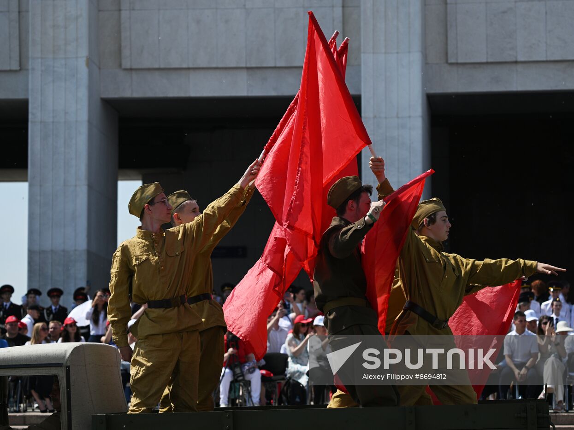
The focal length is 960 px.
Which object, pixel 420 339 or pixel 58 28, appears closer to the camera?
pixel 420 339

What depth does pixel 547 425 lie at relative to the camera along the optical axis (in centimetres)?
528

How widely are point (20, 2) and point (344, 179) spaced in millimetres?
14499

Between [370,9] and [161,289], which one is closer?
[161,289]

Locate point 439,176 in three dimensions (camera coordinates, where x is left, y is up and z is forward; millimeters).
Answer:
(-4230, 1070, 26693)

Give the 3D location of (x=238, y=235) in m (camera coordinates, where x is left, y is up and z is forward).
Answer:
(1.36, -0.58, 26.97)

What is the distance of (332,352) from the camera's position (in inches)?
240

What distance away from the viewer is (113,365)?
5.88 meters

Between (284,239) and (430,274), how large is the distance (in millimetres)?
1107

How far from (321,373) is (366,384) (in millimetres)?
7857

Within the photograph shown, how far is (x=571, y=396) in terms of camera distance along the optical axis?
1372 centimetres

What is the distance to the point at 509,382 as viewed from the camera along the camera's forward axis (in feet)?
44.1

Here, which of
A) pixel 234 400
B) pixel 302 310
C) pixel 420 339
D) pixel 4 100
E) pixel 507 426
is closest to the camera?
pixel 507 426

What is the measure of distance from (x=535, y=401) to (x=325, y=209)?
226 cm

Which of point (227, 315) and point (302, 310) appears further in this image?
point (302, 310)

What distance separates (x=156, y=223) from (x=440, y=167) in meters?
20.6

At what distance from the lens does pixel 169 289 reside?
264 inches

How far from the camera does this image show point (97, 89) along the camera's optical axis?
62.3 ft

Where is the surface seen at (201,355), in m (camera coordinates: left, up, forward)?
(0.61, -1.00, 6.82)

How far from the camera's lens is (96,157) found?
62.1 feet

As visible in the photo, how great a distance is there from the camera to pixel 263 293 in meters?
7.39

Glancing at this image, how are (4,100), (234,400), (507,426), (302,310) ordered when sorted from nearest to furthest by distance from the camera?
(507,426), (234,400), (302,310), (4,100)

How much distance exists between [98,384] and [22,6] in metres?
15.0
